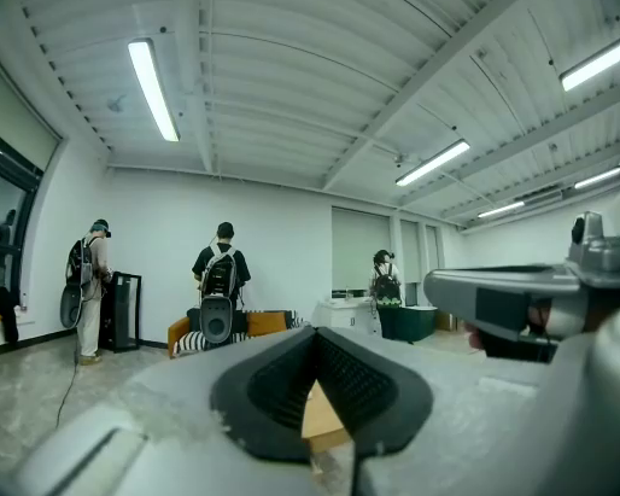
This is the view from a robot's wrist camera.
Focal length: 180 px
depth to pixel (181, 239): 2.32 m
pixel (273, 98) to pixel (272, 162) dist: 1.15 m
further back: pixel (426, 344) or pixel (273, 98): Pixel (426, 344)
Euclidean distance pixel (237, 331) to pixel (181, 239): 1.52 m
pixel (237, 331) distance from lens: 2.26 m
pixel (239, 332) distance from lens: 2.26 m
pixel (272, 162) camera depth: 2.57 m
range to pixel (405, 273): 3.70 m
